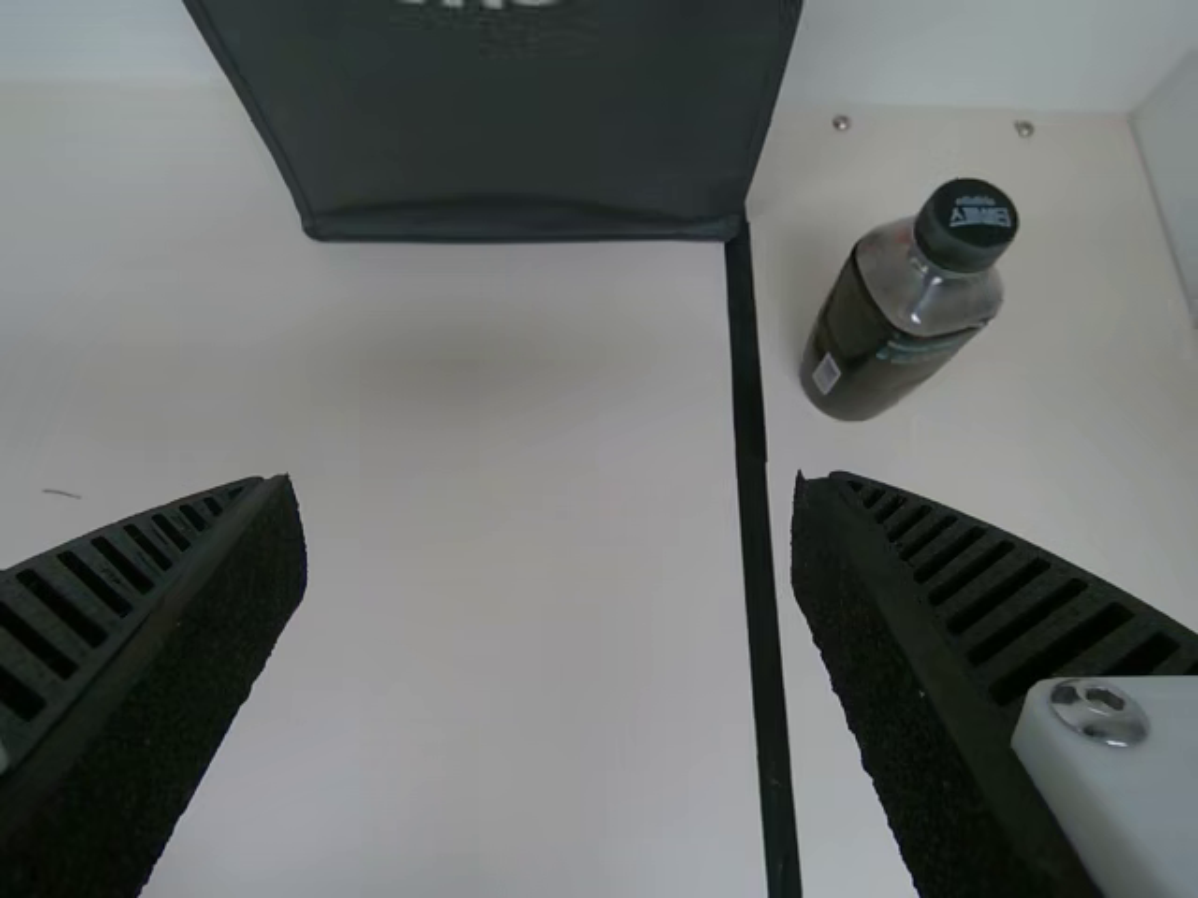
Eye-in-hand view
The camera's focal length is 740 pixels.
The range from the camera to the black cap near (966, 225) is 31.4 cm.
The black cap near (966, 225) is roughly 3.8 cm across.
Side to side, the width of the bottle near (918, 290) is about 7.2 cm.
